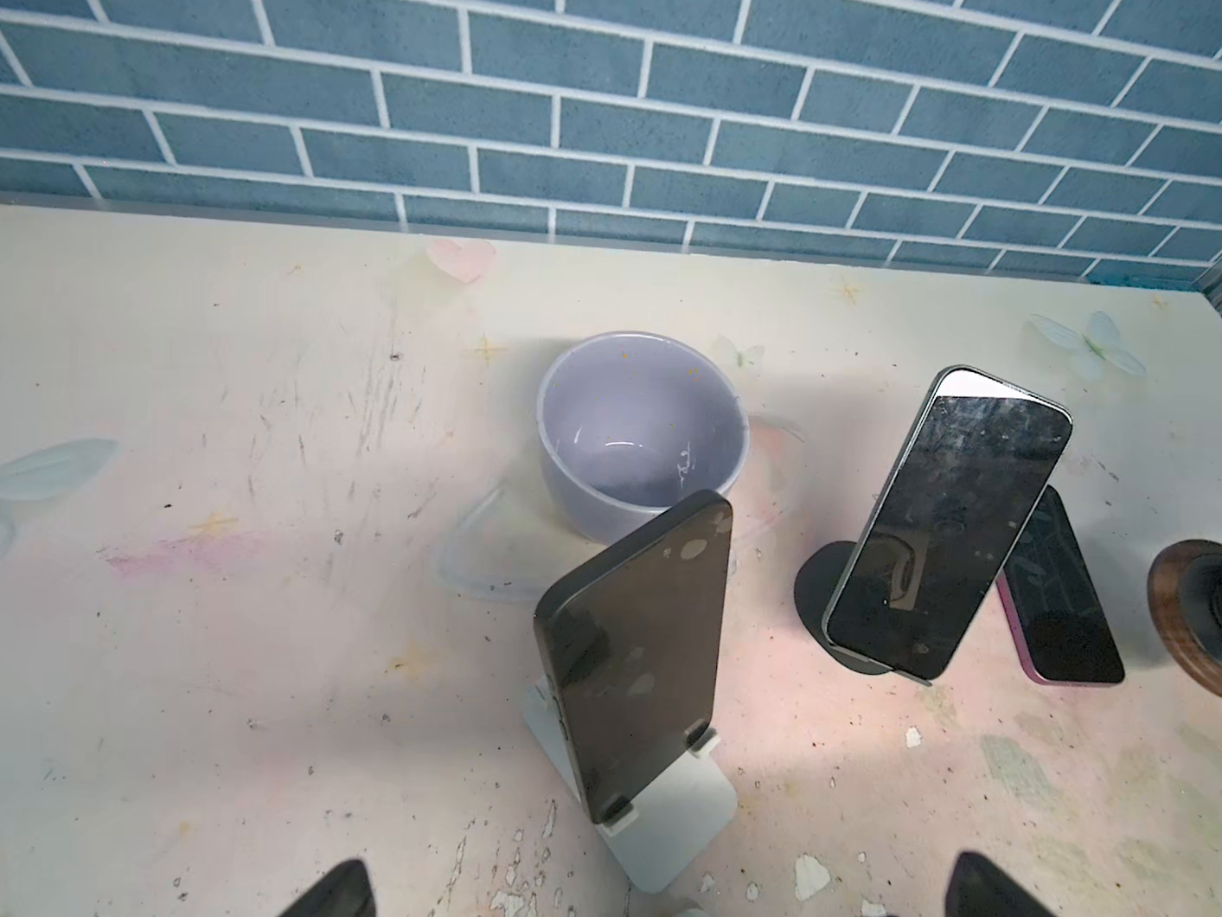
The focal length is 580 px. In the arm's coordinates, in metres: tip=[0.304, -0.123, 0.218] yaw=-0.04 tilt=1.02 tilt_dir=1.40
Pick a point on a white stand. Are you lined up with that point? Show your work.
White stand: at (657, 836)
Spot straight below the gripper: (557, 909)
Error right in the image ≈ 0.046 m
Error up in the image ≈ 0.028 m
Image right, in the arm's axes = (cos(yaw), sin(yaw)) = (cos(-0.04), sin(-0.04)) = (0.999, -0.040)
Image up, in the arm's axes = (-sin(yaw), cos(yaw)) = (0.040, 0.999)
Move = error right × image right + error up × image up = 0.046 × (0.999, -0.040) + 0.028 × (0.040, 0.999) = (0.047, 0.026) m
New position = tip + move = (0.304, -0.123) + (0.047, 0.026) = (0.351, -0.097) m
Distance to move = √(0.047² + 0.026²) = 0.054 m
Lined up (within 0.02 m)? 0.054 ≥ 0.02, so no
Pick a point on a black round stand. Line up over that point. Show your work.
Black round stand: at (819, 573)
Spot straight below the gripper: (557, 909)
Error right in the image ≈ 0.156 m
Error up in the image ≈ 0.174 m
Image right, in the arm's axes = (cos(yaw), sin(yaw)) = (cos(-0.04), sin(-0.04)) = (0.999, -0.040)
Image up, in the arm's axes = (-sin(yaw), cos(yaw)) = (0.040, 0.999)
Move = error right × image right + error up × image up = 0.156 × (0.999, -0.040) + 0.174 × (0.040, 0.999) = (0.163, 0.168) m
New position = tip + move = (0.304, -0.123) + (0.163, 0.168) = (0.467, 0.045) m
Distance to move = √(0.163² + 0.168²) = 0.234 m
Lined up to begin with (within 0.02 m)? 0.234 ≥ 0.02, so no
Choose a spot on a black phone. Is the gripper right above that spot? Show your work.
Black phone: at (986, 440)
Spot straight below the gripper: (557, 909)
Error right in the image ≈ 0.187 m
Error up in the image ≈ 0.182 m
Image right, in the arm's axes = (cos(yaw), sin(yaw)) = (cos(-0.04), sin(-0.04)) = (0.999, -0.040)
Image up, in the arm's axes = (-sin(yaw), cos(yaw)) = (0.040, 0.999)
Move = error right × image right + error up × image up = 0.187 × (0.999, -0.040) + 0.182 × (0.040, 0.999) = (0.194, 0.174) m
New position = tip + move = (0.304, -0.123) + (0.194, 0.174) = (0.498, 0.051) m
Distance to move = √(0.194² + 0.174²) = 0.261 m
Lined up (within 0.02 m)? 0.261 ≥ 0.02, so no
